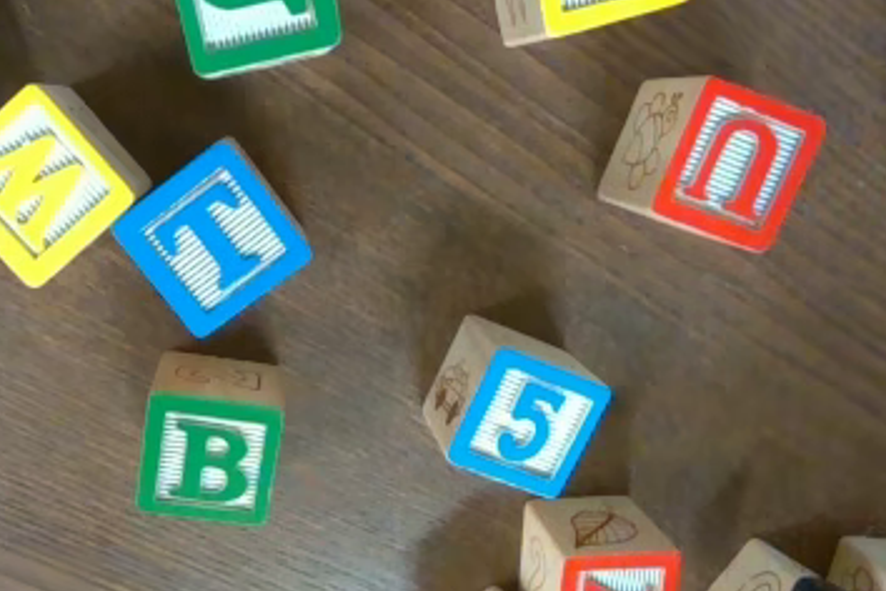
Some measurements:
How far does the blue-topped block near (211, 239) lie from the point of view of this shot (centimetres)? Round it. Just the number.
17
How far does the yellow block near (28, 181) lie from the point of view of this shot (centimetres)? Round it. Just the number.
16
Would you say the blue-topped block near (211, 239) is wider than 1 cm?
yep
